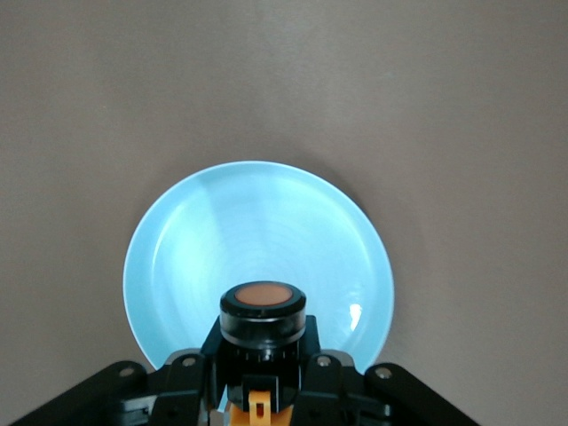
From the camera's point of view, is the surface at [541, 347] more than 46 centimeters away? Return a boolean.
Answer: False
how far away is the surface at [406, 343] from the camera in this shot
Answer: Roughly 26 centimeters.
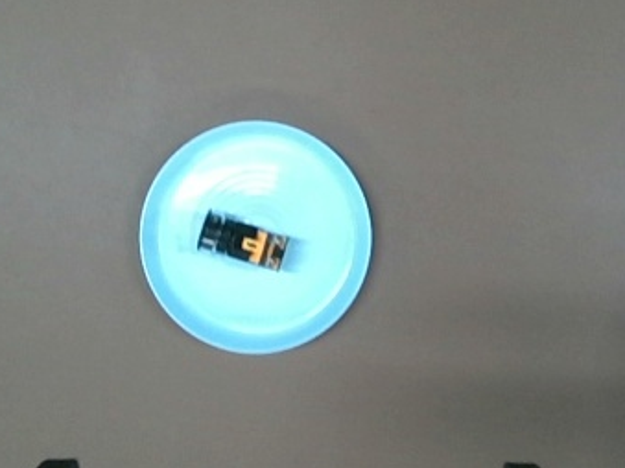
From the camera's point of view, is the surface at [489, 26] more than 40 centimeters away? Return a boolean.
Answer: True
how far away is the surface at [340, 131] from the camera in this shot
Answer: Roughly 59 centimeters.
